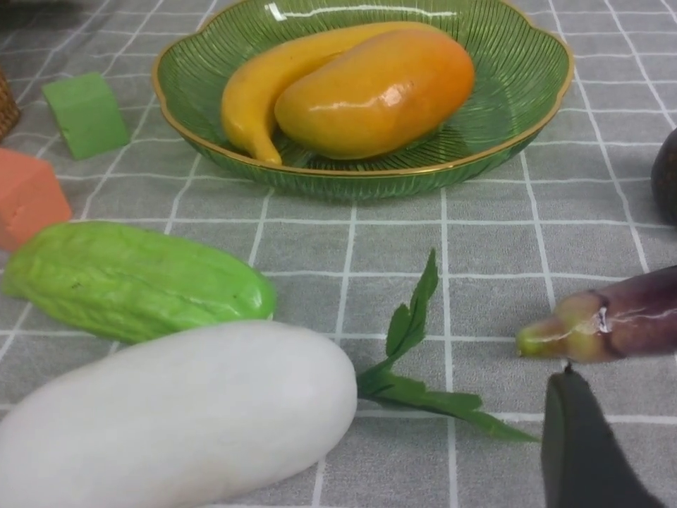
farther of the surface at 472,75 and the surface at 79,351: The surface at 472,75.
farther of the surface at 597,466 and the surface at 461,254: The surface at 461,254.
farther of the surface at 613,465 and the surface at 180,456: The surface at 180,456.
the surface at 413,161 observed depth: 38.1 cm.
